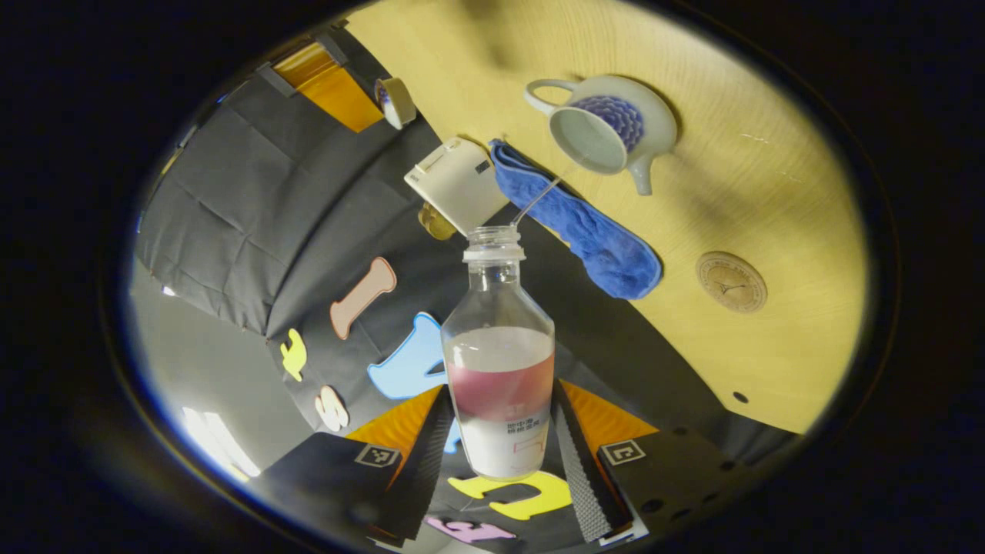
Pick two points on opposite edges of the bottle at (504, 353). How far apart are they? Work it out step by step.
Real size: about 5.5 cm
Edge pixels: (443, 353), (554, 353)
Apparent size = 554 - 443 = 111 px
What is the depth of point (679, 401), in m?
0.40
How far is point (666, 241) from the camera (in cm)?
23.1
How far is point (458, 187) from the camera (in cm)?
43.2
